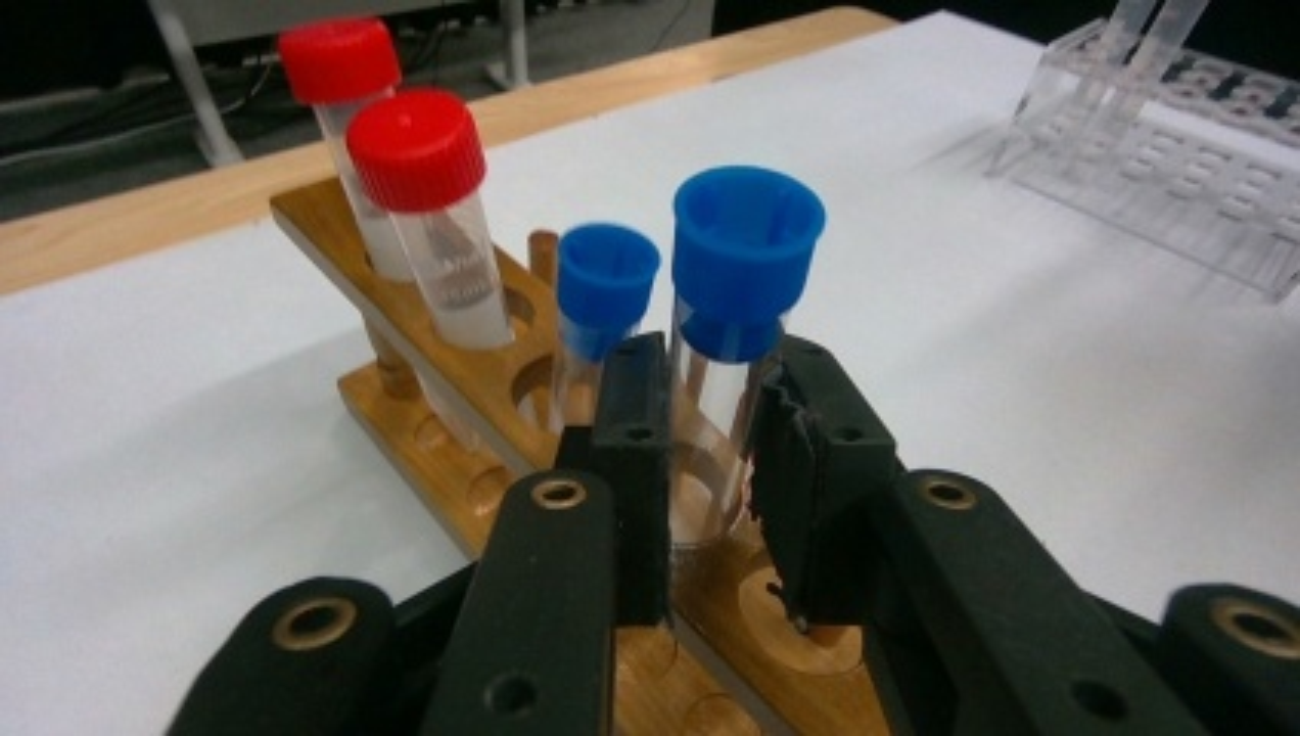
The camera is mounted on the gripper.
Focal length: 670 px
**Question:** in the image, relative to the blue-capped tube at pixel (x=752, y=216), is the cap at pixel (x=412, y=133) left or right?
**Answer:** left

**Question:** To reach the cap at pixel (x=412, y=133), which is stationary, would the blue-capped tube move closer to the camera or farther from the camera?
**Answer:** farther

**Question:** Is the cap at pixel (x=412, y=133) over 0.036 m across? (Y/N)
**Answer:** N

